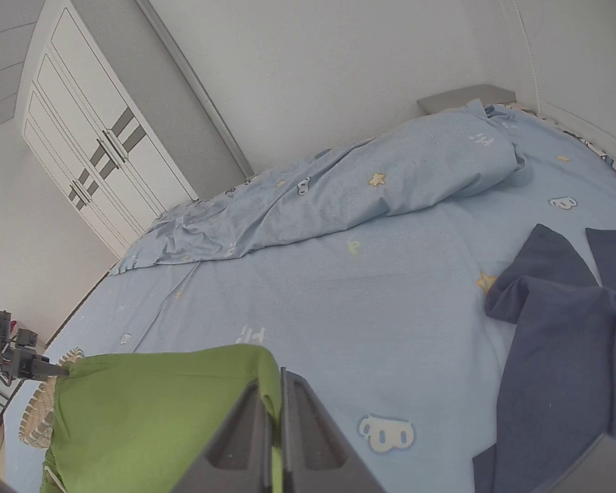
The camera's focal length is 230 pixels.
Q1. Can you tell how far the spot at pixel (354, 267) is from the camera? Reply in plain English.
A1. As far as I can tell, the spot at pixel (354, 267) is 37.2 cm from the camera.

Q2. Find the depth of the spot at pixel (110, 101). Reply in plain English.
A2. The z-distance from the camera to the spot at pixel (110, 101) is 87.7 cm.

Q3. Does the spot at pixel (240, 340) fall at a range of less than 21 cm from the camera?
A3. No.

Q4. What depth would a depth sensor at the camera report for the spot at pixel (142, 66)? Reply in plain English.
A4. The distance from the camera to the spot at pixel (142, 66) is 92.4 cm.

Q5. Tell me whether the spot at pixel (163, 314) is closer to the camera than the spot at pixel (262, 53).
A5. Yes.

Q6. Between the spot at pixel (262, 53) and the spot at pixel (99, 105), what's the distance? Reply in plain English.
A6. The distance separating the spot at pixel (262, 53) and the spot at pixel (99, 105) is roughly 98.5 cm.

